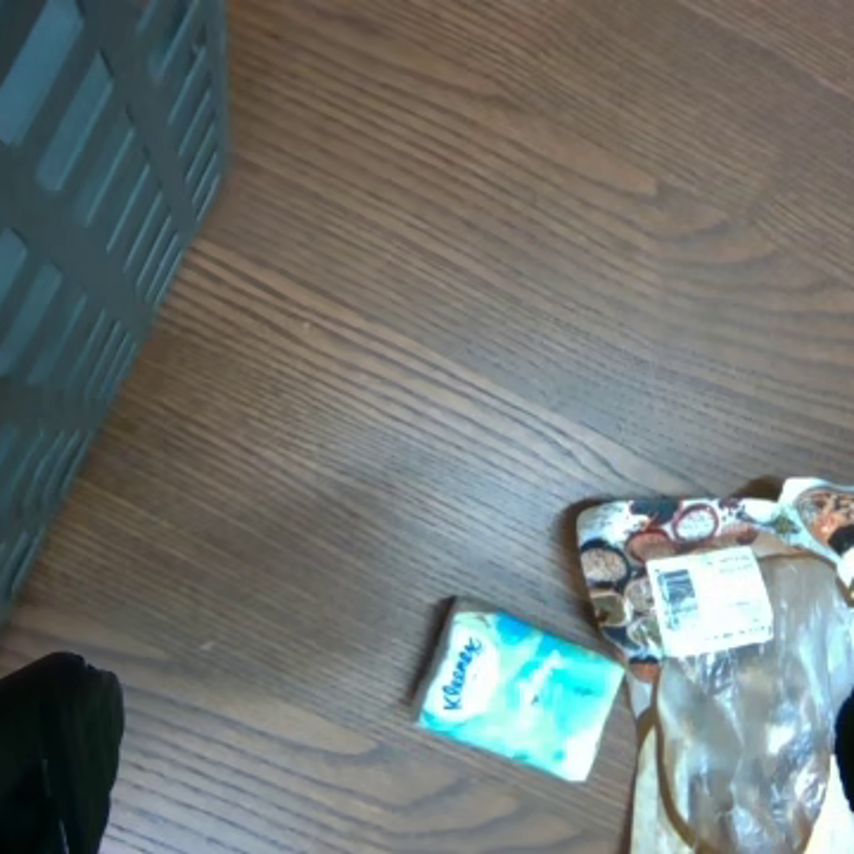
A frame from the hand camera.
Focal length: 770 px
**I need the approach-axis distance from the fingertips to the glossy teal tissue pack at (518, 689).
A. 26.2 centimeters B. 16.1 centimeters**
B.

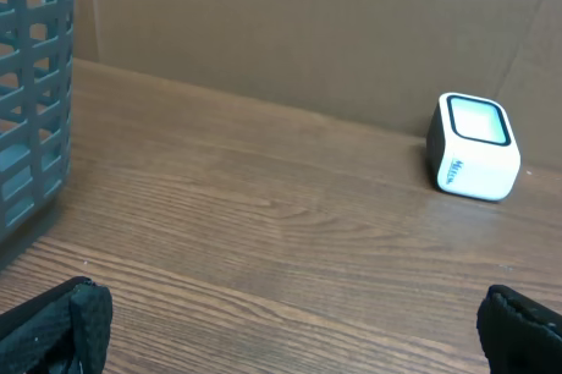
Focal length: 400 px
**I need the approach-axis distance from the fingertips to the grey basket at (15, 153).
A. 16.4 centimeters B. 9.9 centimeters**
A.

